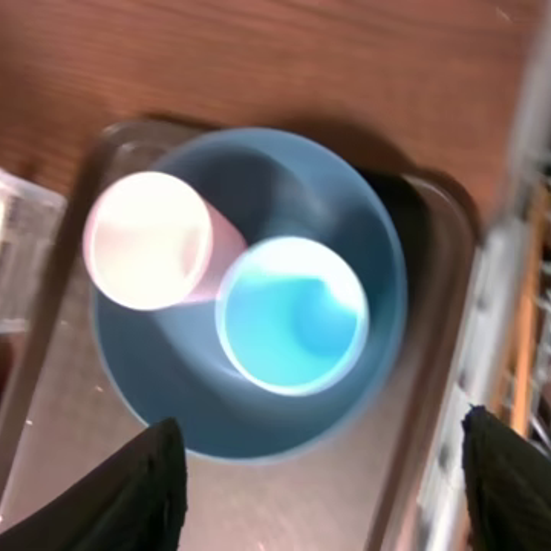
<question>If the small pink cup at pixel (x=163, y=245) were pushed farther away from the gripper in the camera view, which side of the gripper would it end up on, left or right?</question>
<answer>Left</answer>
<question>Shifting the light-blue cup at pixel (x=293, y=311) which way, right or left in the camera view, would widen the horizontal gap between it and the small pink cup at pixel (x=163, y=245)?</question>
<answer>Right</answer>
